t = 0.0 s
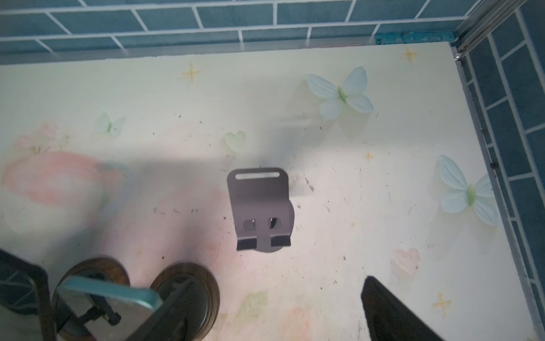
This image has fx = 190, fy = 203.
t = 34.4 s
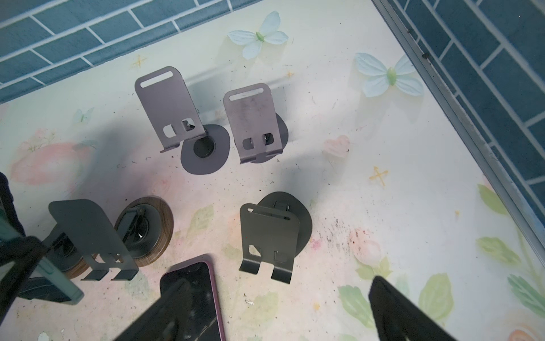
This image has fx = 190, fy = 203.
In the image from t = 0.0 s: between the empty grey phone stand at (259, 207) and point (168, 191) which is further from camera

Point (168, 191).

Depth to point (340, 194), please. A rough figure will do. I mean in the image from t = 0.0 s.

~29 centimetres.

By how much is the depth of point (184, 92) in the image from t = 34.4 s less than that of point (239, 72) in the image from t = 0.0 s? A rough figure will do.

9 centimetres.

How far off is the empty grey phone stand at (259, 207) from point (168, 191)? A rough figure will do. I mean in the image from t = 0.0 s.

~16 centimetres.

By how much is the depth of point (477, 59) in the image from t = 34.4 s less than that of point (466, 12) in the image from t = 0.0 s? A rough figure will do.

6 centimetres.

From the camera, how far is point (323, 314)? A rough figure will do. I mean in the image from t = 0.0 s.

~25 centimetres.

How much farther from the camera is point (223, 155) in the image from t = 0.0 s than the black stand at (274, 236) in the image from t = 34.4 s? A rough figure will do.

10 centimetres.

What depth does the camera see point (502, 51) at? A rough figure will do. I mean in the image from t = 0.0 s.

~33 centimetres.

